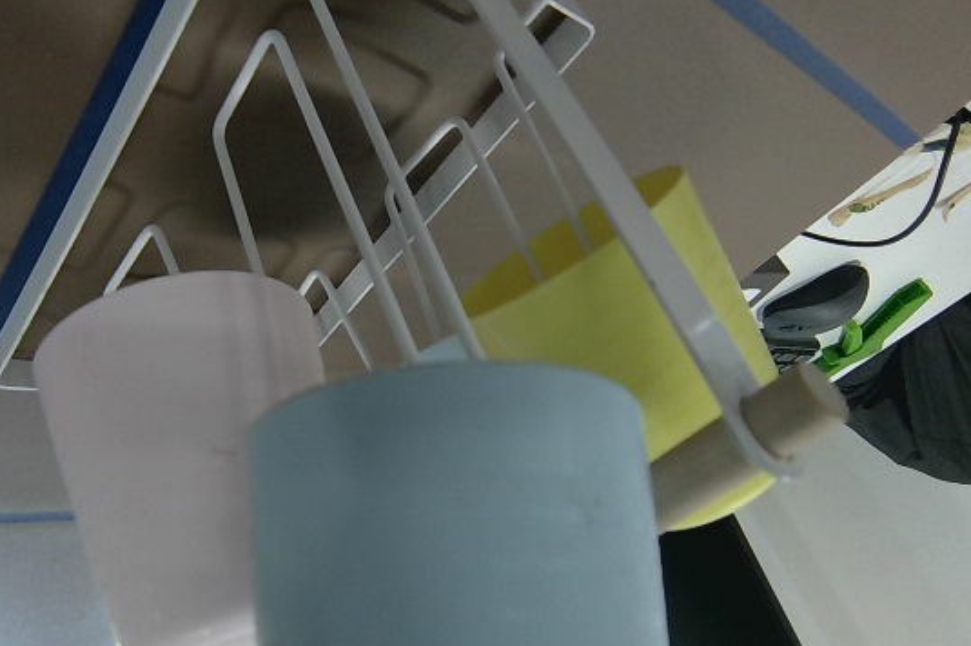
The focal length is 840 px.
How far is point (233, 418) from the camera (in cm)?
19.1
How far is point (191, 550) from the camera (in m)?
0.18
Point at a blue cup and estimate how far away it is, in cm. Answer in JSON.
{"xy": [460, 599], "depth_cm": 10.4}
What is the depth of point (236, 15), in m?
0.24
